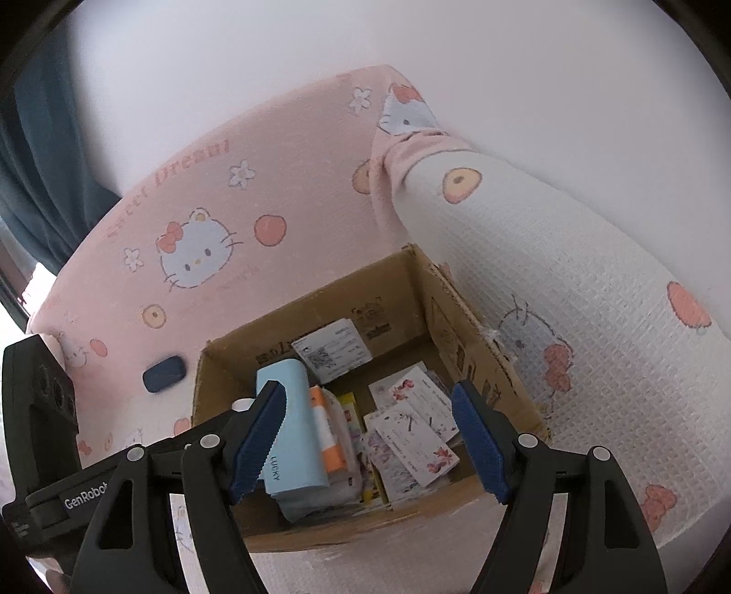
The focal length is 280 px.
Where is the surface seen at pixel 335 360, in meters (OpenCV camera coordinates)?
(-0.042, 0.068, 0.364)

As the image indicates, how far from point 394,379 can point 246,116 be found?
532 millimetres

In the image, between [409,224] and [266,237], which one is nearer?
[409,224]

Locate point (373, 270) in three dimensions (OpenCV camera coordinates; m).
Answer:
(0.007, -0.042, 0.316)

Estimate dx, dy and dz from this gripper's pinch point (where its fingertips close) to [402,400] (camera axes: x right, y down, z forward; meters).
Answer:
(0.044, 0.084, 0.222)

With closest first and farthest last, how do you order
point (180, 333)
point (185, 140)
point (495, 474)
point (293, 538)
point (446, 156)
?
point (495, 474) < point (293, 538) < point (446, 156) < point (185, 140) < point (180, 333)

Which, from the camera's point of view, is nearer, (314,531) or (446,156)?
(314,531)

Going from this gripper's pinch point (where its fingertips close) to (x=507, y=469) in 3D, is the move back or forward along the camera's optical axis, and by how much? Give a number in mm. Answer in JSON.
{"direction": "back", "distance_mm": 66}

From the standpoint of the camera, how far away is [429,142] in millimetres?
372

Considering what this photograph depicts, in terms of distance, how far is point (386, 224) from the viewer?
0.487m

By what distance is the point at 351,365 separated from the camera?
37.4 centimetres

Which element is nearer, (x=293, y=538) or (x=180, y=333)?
(x=293, y=538)

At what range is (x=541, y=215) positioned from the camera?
0.684 ft

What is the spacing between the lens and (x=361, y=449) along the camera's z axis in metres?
0.336

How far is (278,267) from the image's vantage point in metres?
0.552

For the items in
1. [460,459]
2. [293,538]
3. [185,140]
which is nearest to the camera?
[293,538]

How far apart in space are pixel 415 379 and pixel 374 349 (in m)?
0.070

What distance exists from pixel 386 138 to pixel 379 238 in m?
0.206

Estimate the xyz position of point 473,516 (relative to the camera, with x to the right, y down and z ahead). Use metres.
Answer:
(0.127, 0.251, 0.253)

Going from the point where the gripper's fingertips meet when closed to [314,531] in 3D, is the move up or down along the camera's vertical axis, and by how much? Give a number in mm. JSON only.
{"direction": "down", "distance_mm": 122}

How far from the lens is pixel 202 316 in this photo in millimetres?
556

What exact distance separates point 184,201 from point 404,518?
590 mm

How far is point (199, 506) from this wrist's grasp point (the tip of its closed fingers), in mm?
94

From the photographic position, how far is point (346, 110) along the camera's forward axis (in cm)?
43.0

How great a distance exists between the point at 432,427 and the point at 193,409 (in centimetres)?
28.6

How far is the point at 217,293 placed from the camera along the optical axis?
544mm

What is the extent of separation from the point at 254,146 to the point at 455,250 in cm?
40.3
